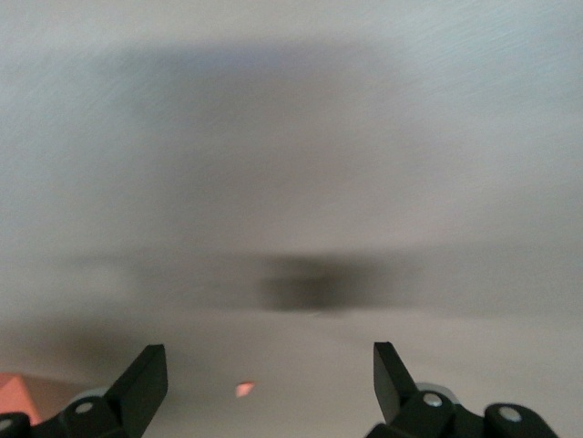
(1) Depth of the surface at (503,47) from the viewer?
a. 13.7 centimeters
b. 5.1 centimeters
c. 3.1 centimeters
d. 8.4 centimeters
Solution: a.
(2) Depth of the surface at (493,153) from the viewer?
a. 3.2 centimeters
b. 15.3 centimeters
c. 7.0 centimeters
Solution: b.
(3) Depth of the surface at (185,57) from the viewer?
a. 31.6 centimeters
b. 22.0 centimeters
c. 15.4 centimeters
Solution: c.
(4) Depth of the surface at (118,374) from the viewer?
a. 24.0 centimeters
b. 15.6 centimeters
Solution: a.
